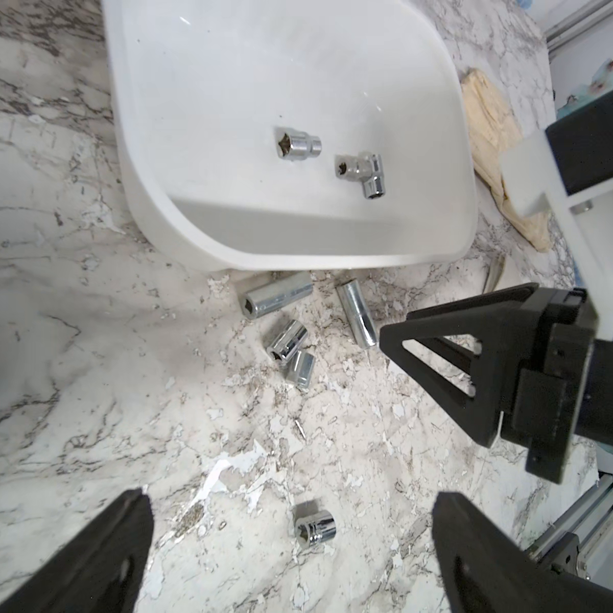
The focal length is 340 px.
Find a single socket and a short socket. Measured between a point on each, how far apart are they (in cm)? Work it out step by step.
Single socket: at (298, 144), depth ≈ 23.3 cm
Short socket: at (316, 529), depth ≈ 21.2 cm
Gap across the image ≈ 23.2 cm
Depth gap = 23.3 - 21.2 = 2.1 cm
Straight-line distance = √(gap across the image² + depth gap²) = √(23.2² + 2.1²) = 23.3 cm
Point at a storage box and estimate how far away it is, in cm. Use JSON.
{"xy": [219, 79], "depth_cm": 21.3}
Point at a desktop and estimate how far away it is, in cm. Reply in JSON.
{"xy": [35, 425], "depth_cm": 15.0}
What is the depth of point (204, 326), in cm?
19.8
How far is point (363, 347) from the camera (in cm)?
26.1
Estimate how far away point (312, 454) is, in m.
0.234
